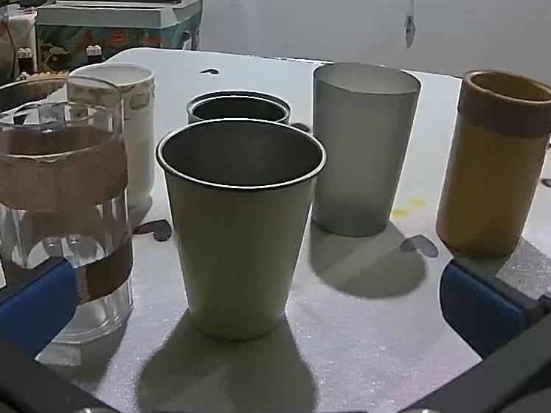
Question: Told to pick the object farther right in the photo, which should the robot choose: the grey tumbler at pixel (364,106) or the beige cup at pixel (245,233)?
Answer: the grey tumbler

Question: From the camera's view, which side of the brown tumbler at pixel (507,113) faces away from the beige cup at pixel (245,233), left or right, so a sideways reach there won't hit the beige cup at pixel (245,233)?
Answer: right

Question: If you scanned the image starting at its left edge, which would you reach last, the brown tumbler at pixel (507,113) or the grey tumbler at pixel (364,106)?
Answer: the brown tumbler

